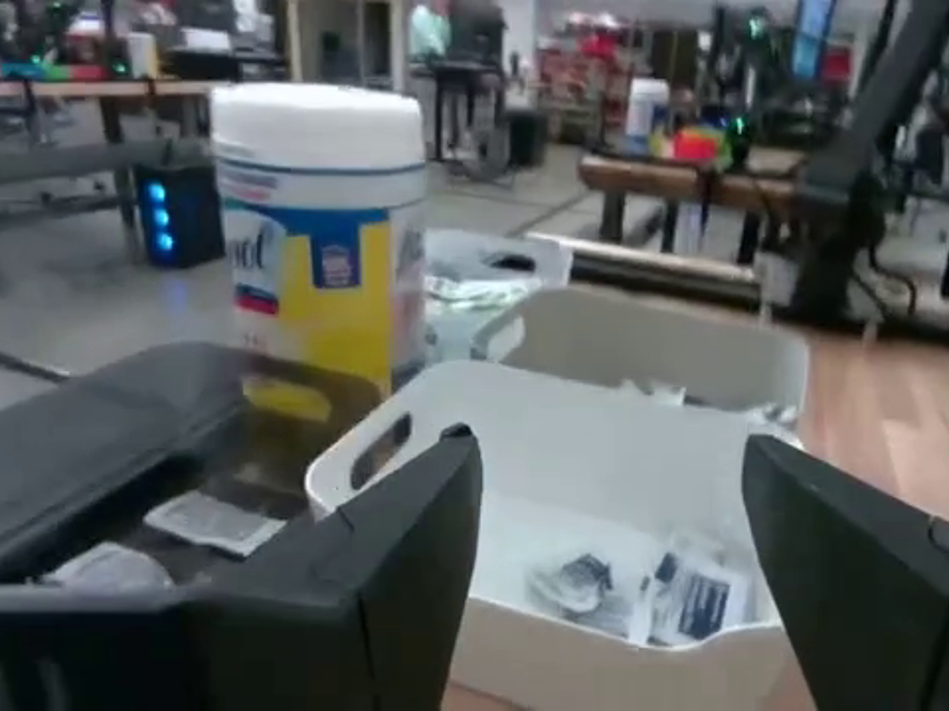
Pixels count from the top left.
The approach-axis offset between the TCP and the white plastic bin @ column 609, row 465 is 21.2 cm.
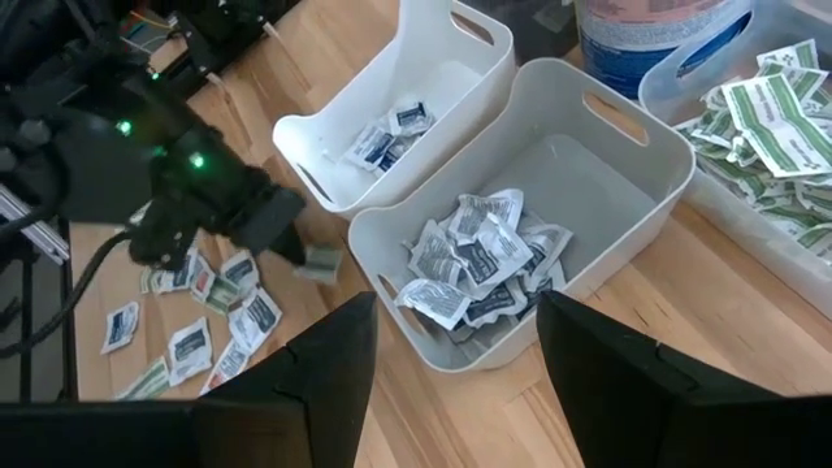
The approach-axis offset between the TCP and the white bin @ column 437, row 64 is 34.5 cm.
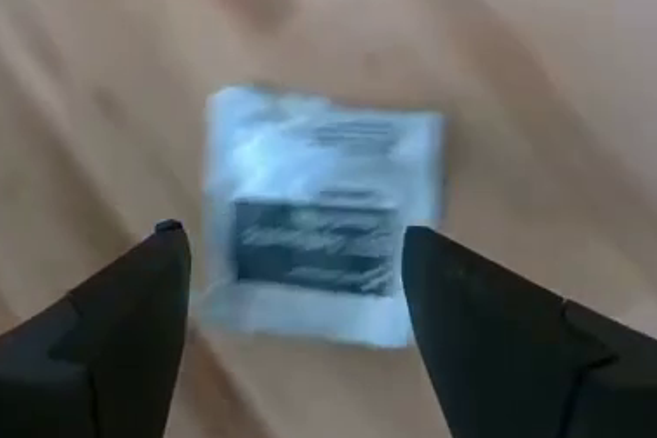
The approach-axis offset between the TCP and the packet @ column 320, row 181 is 1.8 cm.
